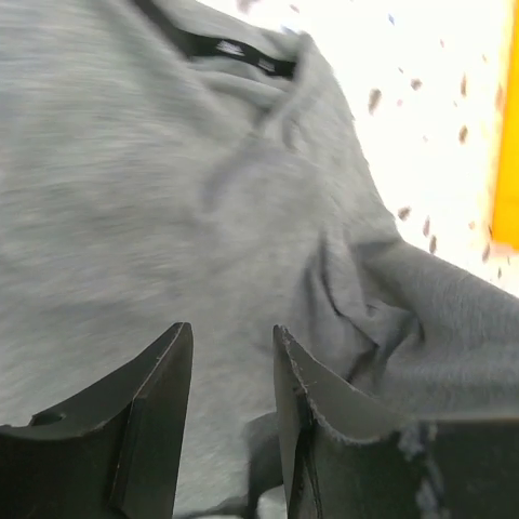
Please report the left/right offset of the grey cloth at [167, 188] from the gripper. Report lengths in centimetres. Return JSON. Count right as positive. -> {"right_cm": -3.4}
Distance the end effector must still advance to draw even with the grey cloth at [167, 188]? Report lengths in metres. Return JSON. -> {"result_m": 0.085}
